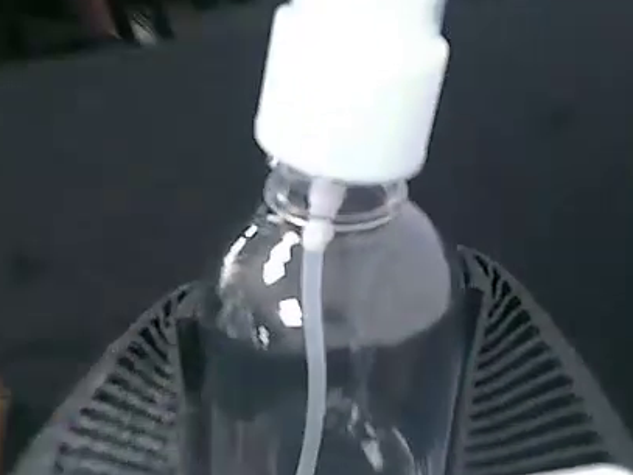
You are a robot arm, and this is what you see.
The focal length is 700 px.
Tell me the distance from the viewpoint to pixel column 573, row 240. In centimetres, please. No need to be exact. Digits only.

27

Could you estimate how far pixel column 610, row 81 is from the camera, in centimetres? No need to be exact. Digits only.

31

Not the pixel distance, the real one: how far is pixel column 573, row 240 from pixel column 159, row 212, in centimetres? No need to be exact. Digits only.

17

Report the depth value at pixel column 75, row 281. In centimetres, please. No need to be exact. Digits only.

29

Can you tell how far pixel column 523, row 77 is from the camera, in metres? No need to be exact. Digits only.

0.32

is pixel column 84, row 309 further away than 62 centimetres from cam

No

